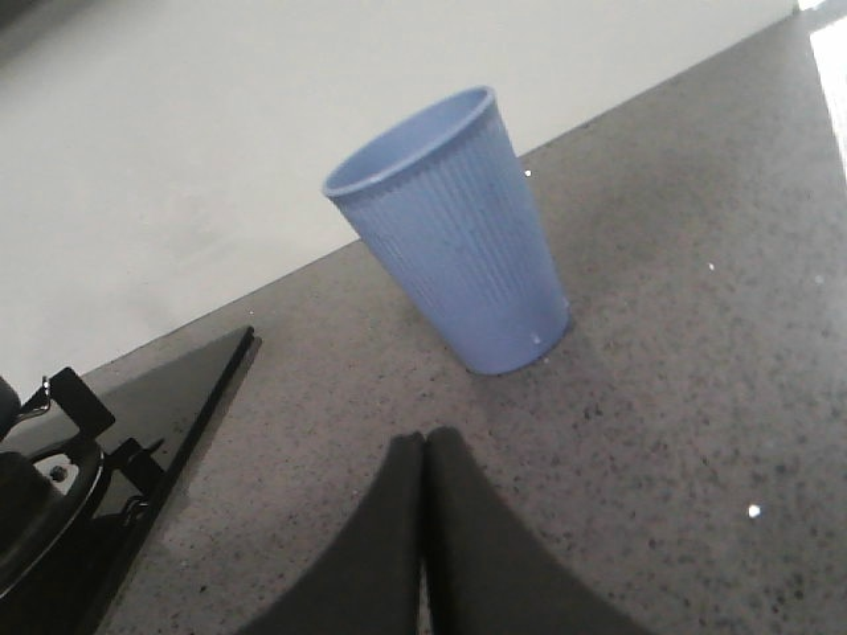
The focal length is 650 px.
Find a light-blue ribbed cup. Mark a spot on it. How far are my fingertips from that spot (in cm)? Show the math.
Where the fingertips would meet: pixel (432, 479), depth ≈ 11.7 cm
Light-blue ribbed cup: pixel (437, 197), depth ≈ 24.0 cm
Forward = object depth - fingertip depth = 24.0 - 11.7 = 12.3 cm
Right of the fingertips ≈ 0.3 cm
Down from the fingertips ≈ -7.1 cm
Distance = √(forward² + right² + down²) = √(12.3² + 0.3² + (-7.1)²) = 14.2 cm
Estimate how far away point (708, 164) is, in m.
0.362
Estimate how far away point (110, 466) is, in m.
0.410
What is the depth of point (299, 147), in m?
0.548
